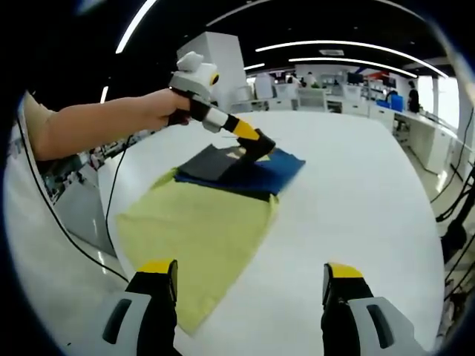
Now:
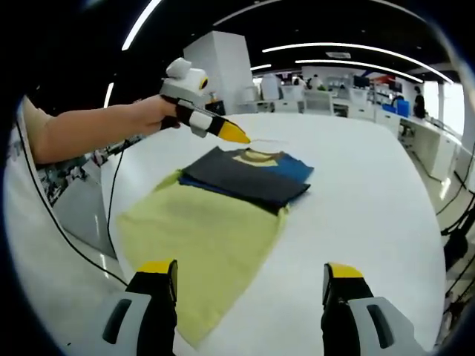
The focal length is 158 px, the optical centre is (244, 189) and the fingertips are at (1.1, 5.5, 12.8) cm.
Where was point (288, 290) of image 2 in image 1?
[280, 279]
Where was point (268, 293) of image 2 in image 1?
[261, 282]
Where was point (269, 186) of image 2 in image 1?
[260, 180]
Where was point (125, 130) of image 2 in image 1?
[132, 125]
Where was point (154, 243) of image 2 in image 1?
[151, 239]
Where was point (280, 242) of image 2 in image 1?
[271, 233]
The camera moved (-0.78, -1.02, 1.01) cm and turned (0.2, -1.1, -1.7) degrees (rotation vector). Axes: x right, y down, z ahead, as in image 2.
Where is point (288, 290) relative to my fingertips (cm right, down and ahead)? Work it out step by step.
Match in image 1: (280, 279)
Lens distortion: too large to triangulate
Estimated depth ~ 14.3 cm
Right of the camera ~ 4.8 cm
Down from the camera ~ 11.1 cm
From the fingertips = (right, down, depth) - fingertips = (4.8, 11.1, 14.3) - (1.1, 5.5, 12.8) = (3.7, 5.6, 1.5) cm
Would closing now pinch that exact spot? no
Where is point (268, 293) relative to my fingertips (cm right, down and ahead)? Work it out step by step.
Match in image 1: (261, 282)
Lens distortion: too large to triangulate
Estimated depth ~ 14.6 cm
Right of the camera ~ 2.6 cm
Down from the camera ~ 11.6 cm
From the fingertips = (right, down, depth) - fingertips = (2.6, 11.6, 14.6) - (1.1, 5.5, 12.8) = (1.5, 6.1, 1.8) cm
Would closing now pinch that exact spot? no
